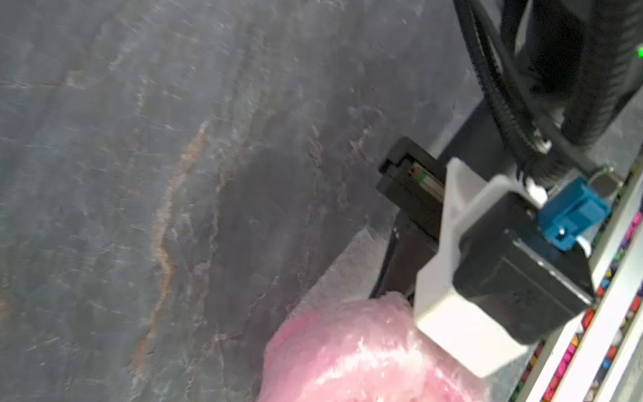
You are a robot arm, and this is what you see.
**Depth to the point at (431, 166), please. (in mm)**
196 millimeters, roughly.

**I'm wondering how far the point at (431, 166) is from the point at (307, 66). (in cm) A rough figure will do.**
About 16 centimeters, straight-line.

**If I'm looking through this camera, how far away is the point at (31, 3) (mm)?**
Close to 299 millimeters.

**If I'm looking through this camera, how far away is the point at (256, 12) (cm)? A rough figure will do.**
Approximately 32 centimeters.

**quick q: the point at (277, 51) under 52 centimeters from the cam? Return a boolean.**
True

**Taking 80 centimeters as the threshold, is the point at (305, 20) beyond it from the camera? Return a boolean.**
False

